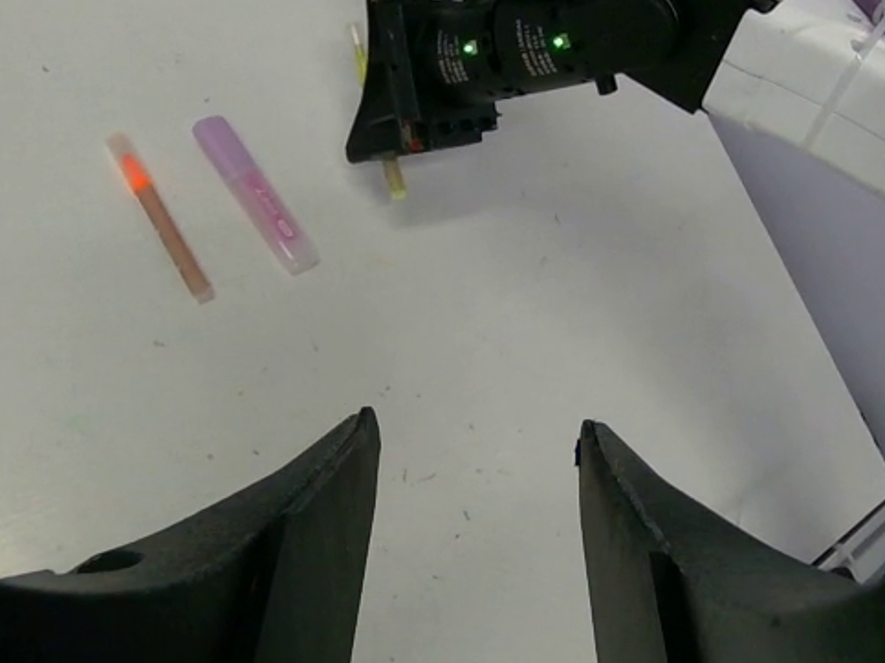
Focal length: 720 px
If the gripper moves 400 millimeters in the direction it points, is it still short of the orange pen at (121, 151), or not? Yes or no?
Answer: no
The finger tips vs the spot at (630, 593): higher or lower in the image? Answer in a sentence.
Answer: In the image, the finger tips appear higher than the spot at (630, 593).
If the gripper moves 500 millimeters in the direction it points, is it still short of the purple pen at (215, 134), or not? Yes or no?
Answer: no
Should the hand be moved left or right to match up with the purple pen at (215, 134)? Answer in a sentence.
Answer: Aligning the TCP with the purple pen at (215, 134) requires a shift to the left.
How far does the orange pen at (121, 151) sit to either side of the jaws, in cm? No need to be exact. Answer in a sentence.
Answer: Lining my fingers up with the orange pen at (121, 151) takes a sideways move of 25 centimeters to the left.
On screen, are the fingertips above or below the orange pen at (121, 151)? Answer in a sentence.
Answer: In the 2D image, the fingertips are below the orange pen at (121, 151).
